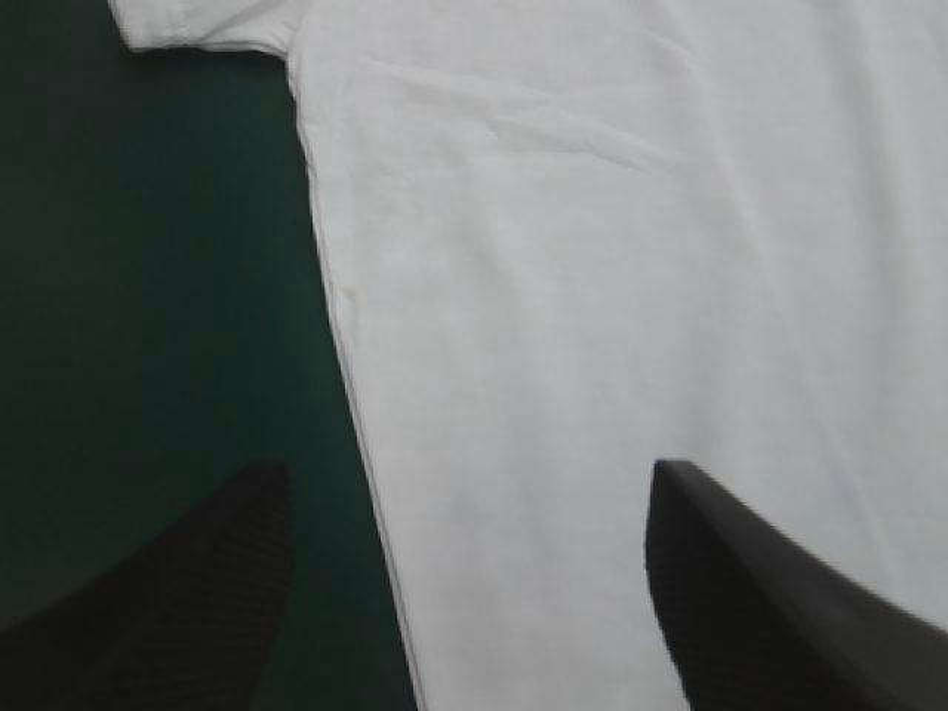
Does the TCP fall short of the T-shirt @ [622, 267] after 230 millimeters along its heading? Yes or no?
no
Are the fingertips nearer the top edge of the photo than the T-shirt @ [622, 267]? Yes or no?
no
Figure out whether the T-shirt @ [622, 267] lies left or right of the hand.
right
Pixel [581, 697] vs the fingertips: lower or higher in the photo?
lower
